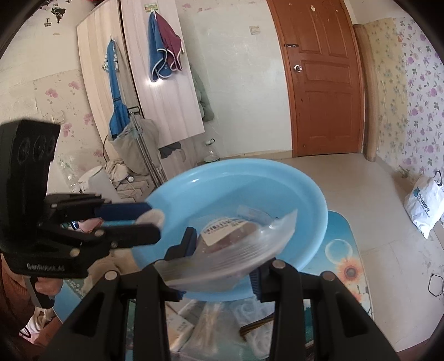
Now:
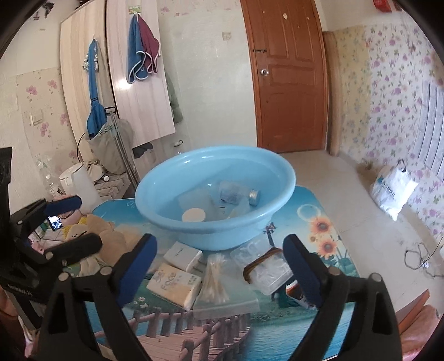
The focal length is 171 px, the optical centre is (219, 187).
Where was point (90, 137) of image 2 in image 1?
[113, 138]
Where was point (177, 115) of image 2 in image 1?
[208, 113]
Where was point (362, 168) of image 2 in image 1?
[398, 176]
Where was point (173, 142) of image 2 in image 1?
[204, 141]
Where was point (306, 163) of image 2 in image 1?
[342, 168]
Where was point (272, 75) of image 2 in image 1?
[305, 72]
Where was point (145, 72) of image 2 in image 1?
[169, 69]
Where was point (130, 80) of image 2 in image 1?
[154, 79]
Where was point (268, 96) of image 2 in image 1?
[303, 94]
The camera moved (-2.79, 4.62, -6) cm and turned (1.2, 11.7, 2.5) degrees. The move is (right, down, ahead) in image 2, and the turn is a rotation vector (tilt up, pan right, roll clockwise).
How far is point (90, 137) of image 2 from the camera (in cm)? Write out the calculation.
Match in image 1: (113, 138)
Lens distortion: too large to triangulate
Depth by eye: about 67.9 cm
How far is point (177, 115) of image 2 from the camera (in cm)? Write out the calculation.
Match in image 1: (208, 113)
Lens distortion: too large to triangulate
Depth by eye: about 139.6 cm
